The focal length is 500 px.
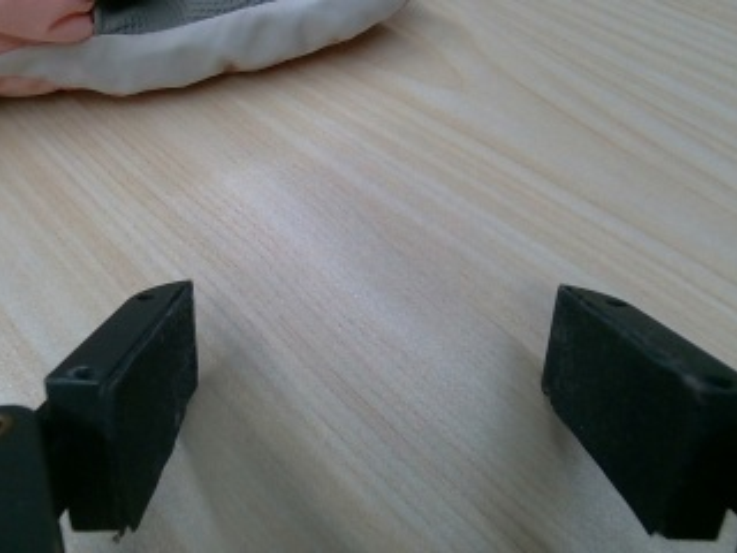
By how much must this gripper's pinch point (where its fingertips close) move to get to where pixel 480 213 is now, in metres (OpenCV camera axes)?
(0.029, -0.022, 0.016)

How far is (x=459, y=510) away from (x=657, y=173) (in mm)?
102

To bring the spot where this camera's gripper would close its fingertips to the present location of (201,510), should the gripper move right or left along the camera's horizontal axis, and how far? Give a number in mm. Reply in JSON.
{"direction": "left", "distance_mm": 29}

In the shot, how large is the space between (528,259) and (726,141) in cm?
7.2

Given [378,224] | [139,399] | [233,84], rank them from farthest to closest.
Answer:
[233,84]
[378,224]
[139,399]

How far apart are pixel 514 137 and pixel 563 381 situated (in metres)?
0.077

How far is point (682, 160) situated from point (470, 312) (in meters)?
0.078

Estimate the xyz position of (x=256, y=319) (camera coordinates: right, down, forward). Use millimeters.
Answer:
(-25, 9, 109)

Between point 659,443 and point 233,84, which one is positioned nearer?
point 659,443

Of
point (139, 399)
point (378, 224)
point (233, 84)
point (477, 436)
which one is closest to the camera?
point (139, 399)

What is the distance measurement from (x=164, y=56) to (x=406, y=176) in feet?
0.247

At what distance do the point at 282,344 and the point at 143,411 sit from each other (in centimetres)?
4.4

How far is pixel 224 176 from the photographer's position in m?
0.128

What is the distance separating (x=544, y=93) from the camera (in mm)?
151

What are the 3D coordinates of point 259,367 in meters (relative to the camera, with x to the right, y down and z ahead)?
(-0.023, 0.019, 0.104)

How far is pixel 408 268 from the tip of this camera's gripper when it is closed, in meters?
0.015

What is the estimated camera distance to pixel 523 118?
0.479 feet

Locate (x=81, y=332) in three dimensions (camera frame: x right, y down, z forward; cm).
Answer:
(-6.3, 1.2, 10.4)

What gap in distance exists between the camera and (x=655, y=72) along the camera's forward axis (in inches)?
6.27

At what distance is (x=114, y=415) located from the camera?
0.057 metres

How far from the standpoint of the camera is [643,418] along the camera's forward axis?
0.070 m

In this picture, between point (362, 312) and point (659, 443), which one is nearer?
point (659, 443)

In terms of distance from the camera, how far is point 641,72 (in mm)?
159

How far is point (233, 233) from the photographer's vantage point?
4.72 inches

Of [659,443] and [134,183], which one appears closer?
[659,443]

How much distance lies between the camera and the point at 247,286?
0.371 feet

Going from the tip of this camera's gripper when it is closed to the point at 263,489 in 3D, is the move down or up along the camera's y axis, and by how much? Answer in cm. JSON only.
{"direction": "down", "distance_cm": 3.4}
